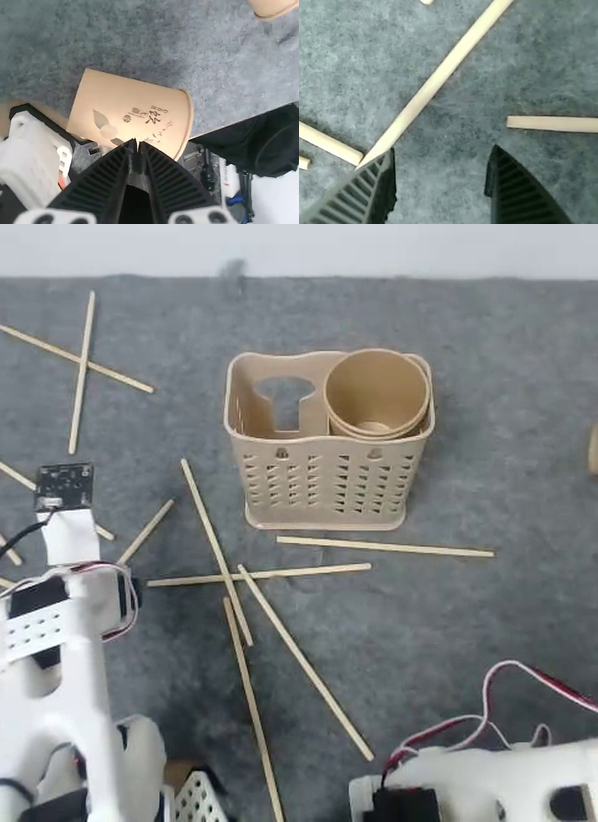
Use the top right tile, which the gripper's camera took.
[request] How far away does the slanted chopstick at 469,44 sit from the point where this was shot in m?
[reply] Approx. 0.134 m
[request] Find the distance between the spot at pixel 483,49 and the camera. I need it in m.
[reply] Approx. 0.137 m
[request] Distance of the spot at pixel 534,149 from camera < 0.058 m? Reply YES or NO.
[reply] NO
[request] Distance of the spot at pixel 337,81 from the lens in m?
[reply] Approx. 0.140 m
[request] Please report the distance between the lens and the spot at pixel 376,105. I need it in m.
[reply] Approx. 0.140 m
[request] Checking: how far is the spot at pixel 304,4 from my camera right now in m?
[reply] Approx. 0.137 m
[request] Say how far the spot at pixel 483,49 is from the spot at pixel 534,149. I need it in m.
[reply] Approx. 0.045 m
